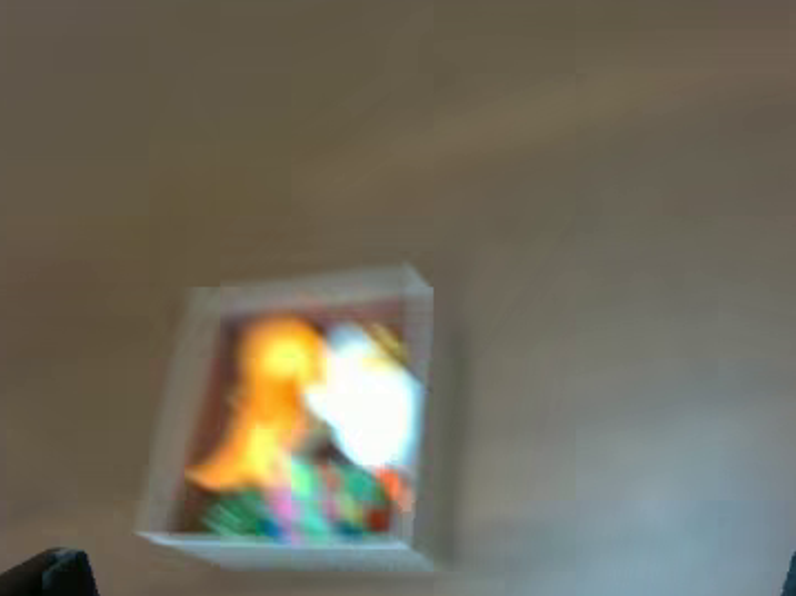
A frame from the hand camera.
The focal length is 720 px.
- Is the blurred container at pixel (287,548) sitting left or right of the fingertips?
- left
- Along the approach direction, how far is the blurred container at pixel (287,548) past the fingertips? I need it in centimeters.
- 31.2 centimetres
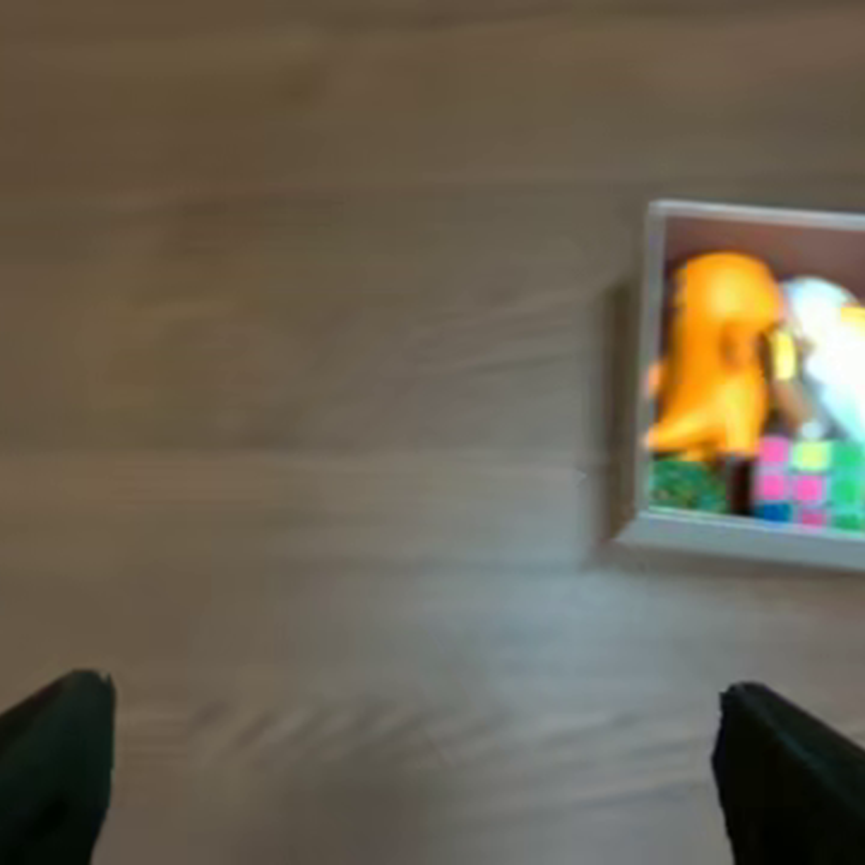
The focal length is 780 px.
- Is the container at pixel (822,541) sitting left or right of the fingertips?
- right
- Along the approach direction, how far is the container at pixel (822,541) past the fingertips? I need it in centimeters.
- 27.8 centimetres
